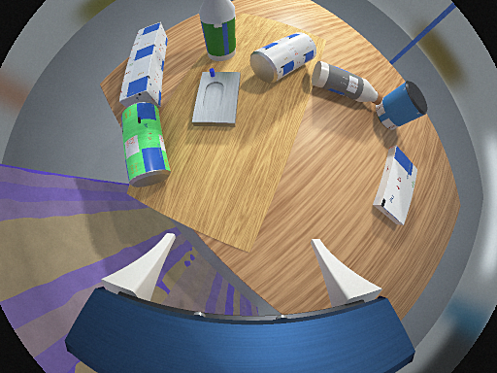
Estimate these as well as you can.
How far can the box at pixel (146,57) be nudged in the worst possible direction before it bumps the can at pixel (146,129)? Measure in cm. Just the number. 1.7
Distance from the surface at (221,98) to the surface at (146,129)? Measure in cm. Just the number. 13.2
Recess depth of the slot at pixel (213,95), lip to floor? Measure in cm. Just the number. 0.5
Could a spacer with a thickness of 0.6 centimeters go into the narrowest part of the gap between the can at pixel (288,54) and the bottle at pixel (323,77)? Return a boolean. True
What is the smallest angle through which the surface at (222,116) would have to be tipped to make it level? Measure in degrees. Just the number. 0
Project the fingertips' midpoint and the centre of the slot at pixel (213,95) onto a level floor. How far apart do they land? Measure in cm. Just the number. 20.5
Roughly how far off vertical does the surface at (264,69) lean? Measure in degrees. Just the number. 0
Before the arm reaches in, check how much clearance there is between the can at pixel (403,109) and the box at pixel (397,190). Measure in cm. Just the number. 4.4
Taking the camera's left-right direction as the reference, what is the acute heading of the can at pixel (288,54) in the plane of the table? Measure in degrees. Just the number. 43
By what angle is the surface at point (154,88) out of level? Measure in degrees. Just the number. 90
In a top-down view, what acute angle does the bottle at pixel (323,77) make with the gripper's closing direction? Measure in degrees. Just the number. 6
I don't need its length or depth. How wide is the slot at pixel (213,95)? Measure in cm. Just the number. 3.2
